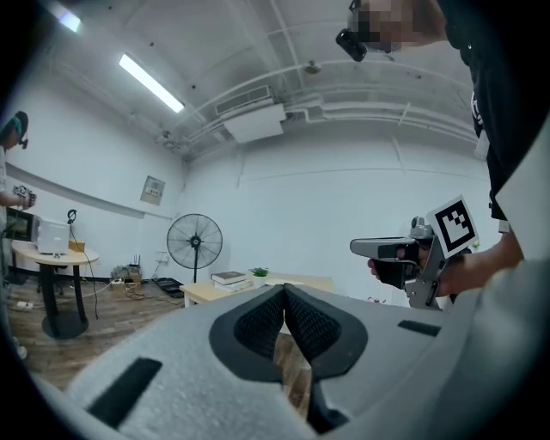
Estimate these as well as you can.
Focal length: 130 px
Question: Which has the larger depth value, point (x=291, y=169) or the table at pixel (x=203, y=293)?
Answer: point (x=291, y=169)

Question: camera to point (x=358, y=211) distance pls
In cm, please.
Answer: 144.1 cm

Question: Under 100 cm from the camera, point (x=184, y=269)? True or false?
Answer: false

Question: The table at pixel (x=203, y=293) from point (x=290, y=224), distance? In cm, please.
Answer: 126.3 cm

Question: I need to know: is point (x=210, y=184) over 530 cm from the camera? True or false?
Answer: false

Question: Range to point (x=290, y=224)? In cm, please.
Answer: 169.4 cm

